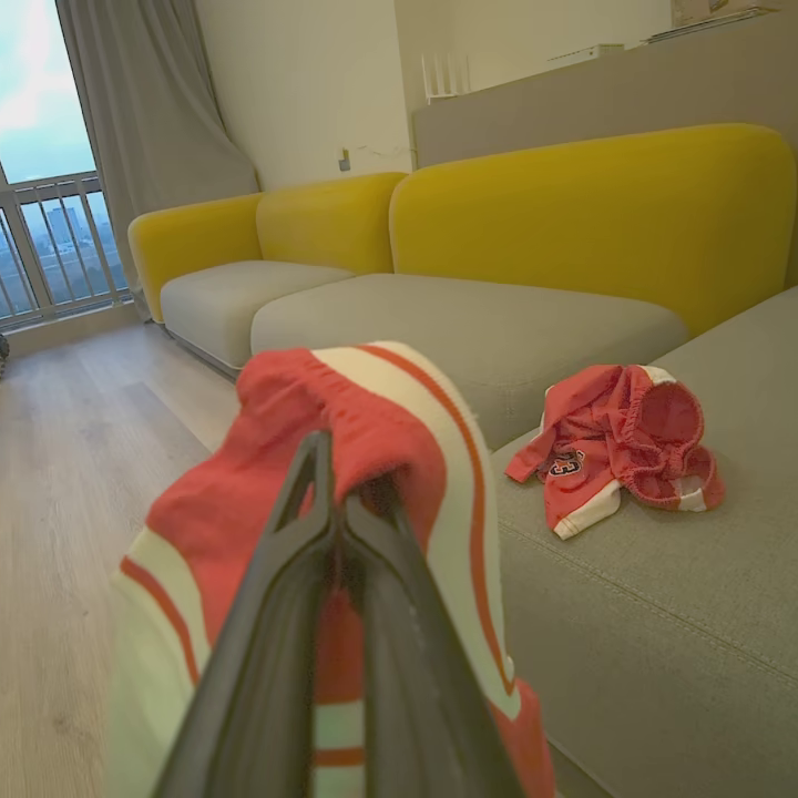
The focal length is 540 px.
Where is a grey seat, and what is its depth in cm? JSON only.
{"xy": [511, 336], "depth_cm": 104.0}
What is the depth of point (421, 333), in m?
1.150
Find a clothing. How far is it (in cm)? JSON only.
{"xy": [362, 391], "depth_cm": 10.6}
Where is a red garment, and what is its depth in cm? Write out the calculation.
Pixel: (624, 422)
Edge pixels: (508, 467), (703, 427)
Size in pixels = √((703 - 508)² + (467 - 427)²) = 199 px
Actual size ≈ 19.6 cm
Distance = focal length · actual size / size in pixels = 540 · 19.6 / 199 = 53.2 cm
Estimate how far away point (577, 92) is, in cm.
149.8
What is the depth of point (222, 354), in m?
2.068
